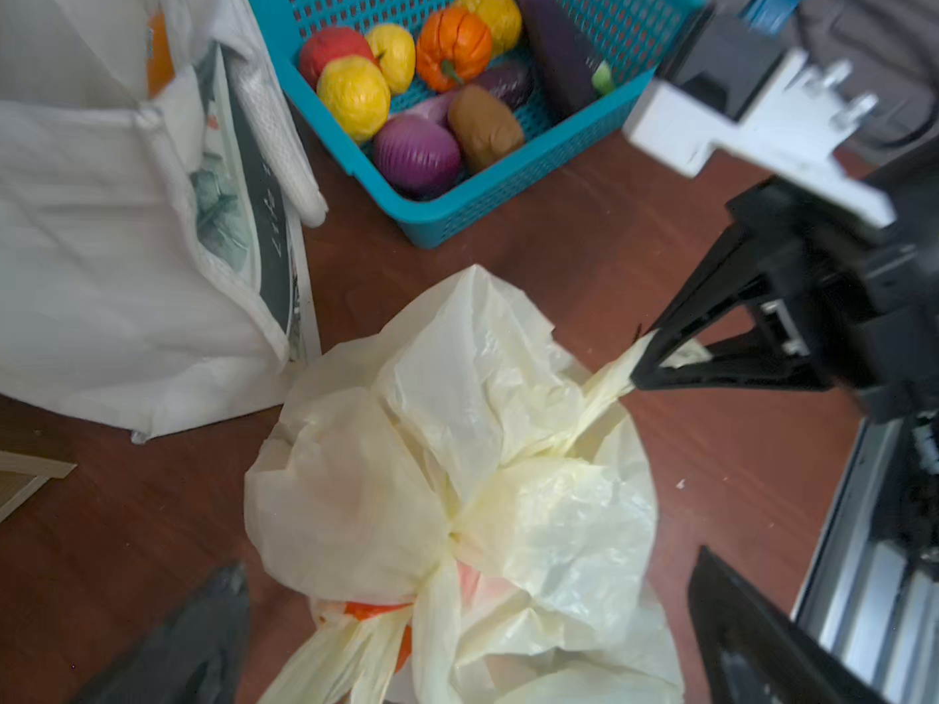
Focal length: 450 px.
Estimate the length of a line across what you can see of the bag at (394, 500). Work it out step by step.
True size ≈ 17.2 cm
Opposite edges: (245, 514), (650, 477)
Apparent size = √((650 - 245)² + (514 - 477)²) = 407 px
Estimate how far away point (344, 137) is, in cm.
33.9
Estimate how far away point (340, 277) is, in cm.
39.1
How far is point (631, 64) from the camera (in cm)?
47.6
